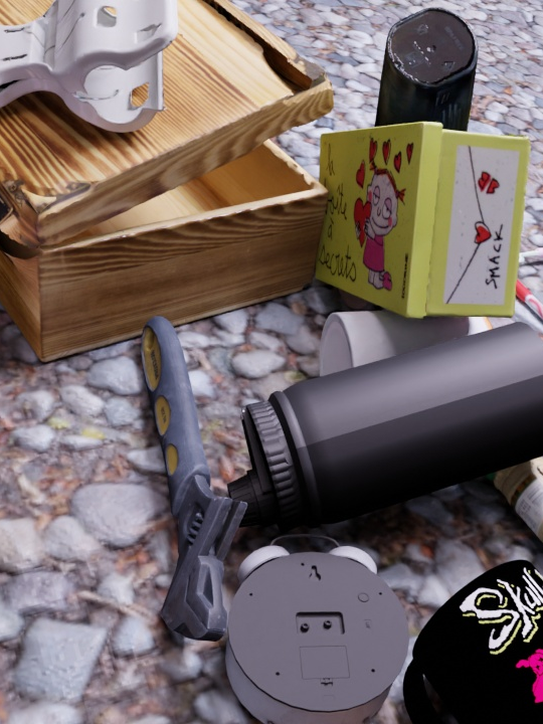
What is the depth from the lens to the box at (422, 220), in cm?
65.6
